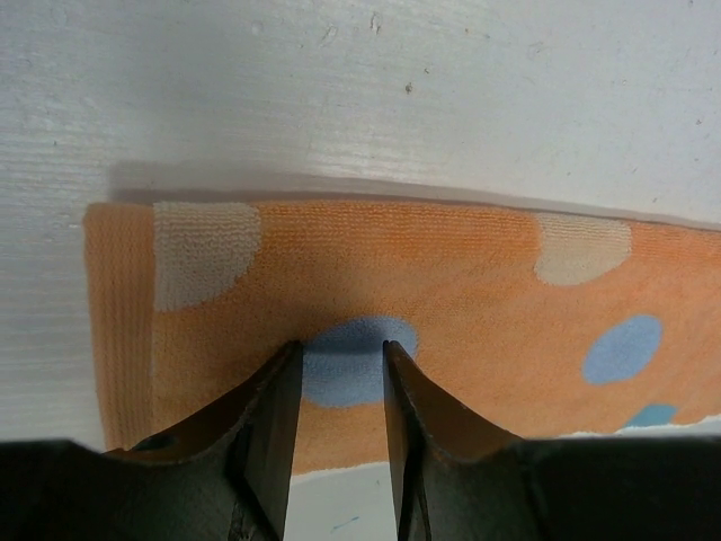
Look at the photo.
> Tell me how far into the scene the spot at (52, 381) sits, measured from the camera.
That's 12.7cm.
> Compute the depth of the spot at (434, 251) in camera coordinates.
Roughly 14.3cm.
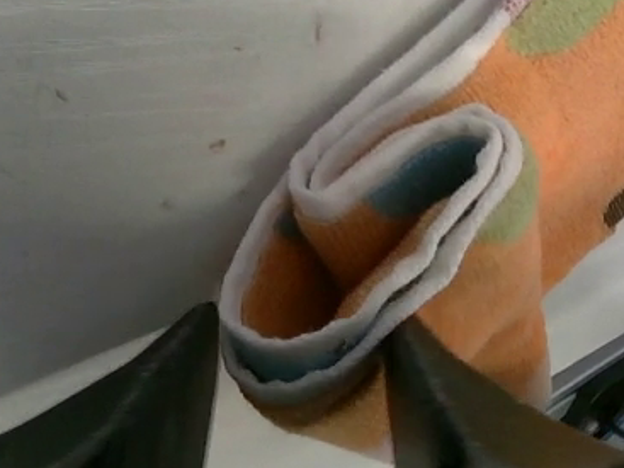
> Tell me how far into the scene the spot at (500, 332) sits, measured from the camera.
That's 19.0cm.
> Compute the depth of the spot at (194, 80) in camera coordinates.
Roughly 11.8cm.
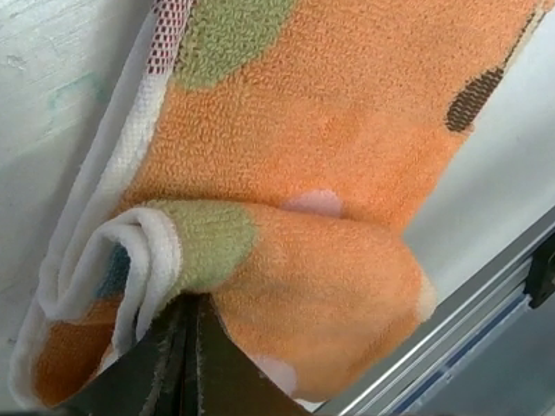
> Tell me how far into the scene the spot at (544, 204) sits, measured from the camera.
That's 35.3cm.
> Compute the depth of the spot at (236, 255) in camera coordinates.
Roughly 12.8cm.
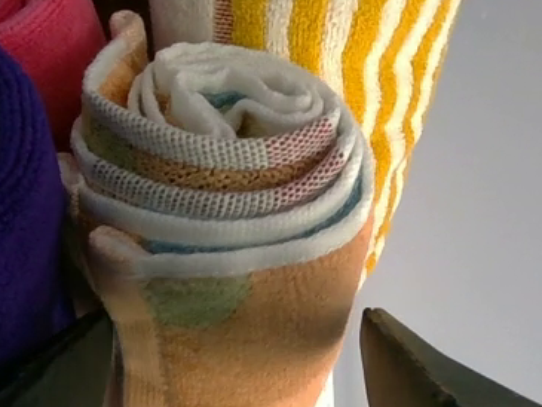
> Tell me how far into the scene the spot at (413, 3) sits, measured from the camera.
That's 15.9cm.
> Compute the depth of the spot at (532, 321) in camera coordinates.
Roughly 41.0cm.
